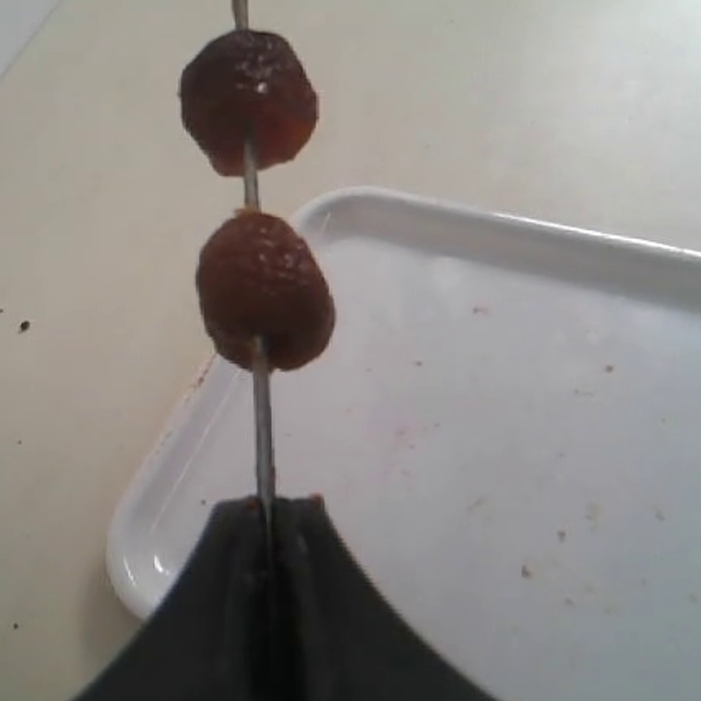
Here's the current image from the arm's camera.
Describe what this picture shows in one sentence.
A dark gripper holds a thin skewer with round, reddish-brown pieces of food on it, above a white tray with crumbs on a cream-coloured surface.

I'd like to know the width of the dates at column 250, row 101.
0.022 m

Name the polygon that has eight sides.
An octagon

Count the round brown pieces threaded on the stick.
Two

